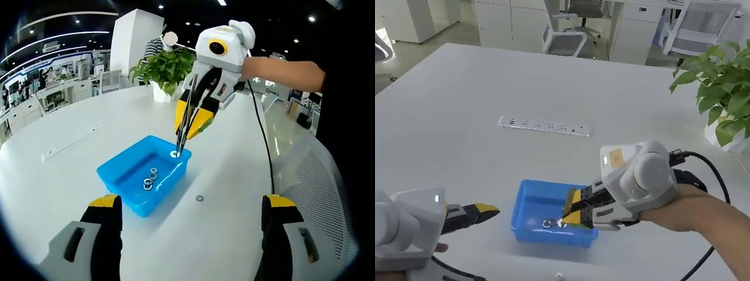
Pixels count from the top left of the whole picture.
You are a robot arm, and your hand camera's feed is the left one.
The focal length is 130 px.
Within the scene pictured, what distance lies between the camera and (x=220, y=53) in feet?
0.492

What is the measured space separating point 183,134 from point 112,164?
16.1 cm

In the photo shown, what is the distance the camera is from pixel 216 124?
560 mm

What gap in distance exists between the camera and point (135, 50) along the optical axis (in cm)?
242.6

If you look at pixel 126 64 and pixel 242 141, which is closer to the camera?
pixel 242 141

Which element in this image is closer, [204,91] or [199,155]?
[204,91]

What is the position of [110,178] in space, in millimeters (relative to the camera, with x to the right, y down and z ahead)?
(-158, 78, 228)

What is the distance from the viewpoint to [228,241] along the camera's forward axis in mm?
163

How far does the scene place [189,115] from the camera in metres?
0.184

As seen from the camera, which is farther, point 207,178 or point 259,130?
point 259,130

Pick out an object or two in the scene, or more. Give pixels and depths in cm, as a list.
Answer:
- tweezers (183, 122): 18.1 cm

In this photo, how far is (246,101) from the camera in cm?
117.4

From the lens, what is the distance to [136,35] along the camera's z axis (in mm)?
2213

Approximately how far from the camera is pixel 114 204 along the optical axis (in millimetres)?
81

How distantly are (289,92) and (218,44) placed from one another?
20.572 ft

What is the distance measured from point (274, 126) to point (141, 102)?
3.486m

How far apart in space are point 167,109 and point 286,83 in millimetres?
552

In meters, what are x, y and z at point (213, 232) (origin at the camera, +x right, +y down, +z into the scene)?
(0.044, 0.157, 0.178)
